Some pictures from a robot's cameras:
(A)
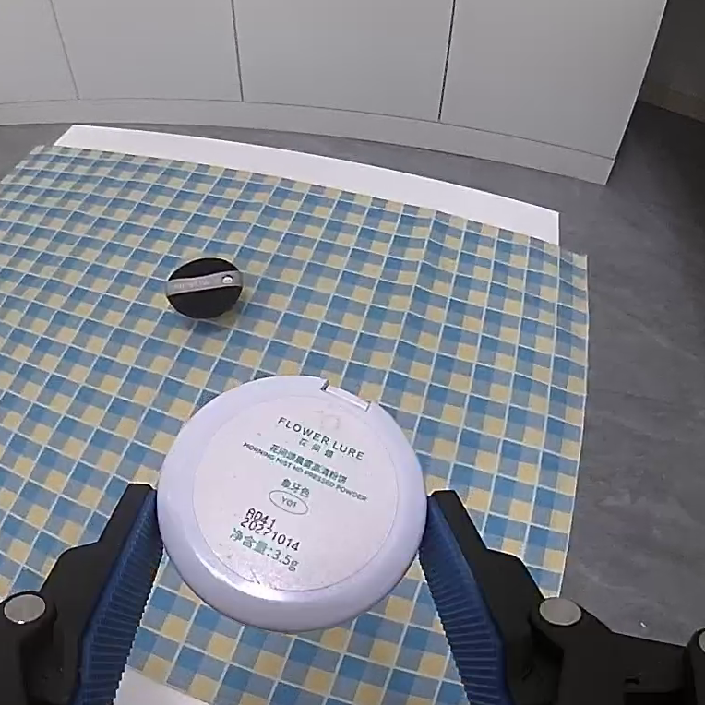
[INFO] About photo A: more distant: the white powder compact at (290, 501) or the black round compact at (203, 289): The black round compact.
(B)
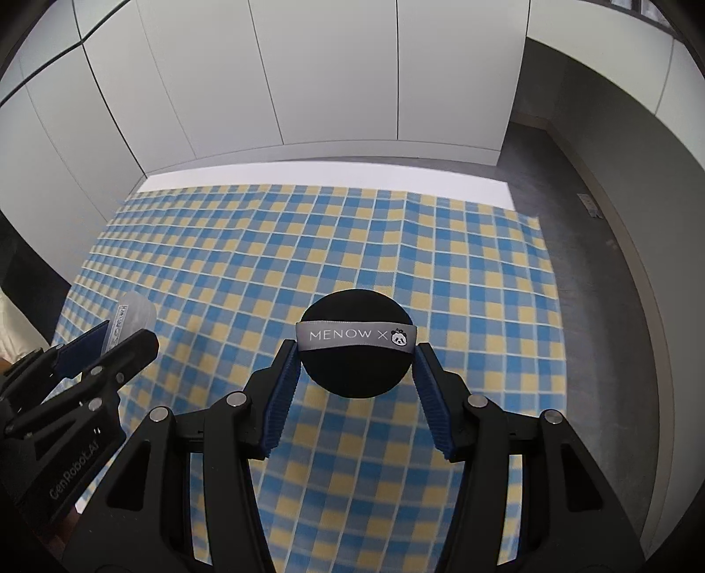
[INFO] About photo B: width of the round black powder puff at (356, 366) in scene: 5.1 cm.
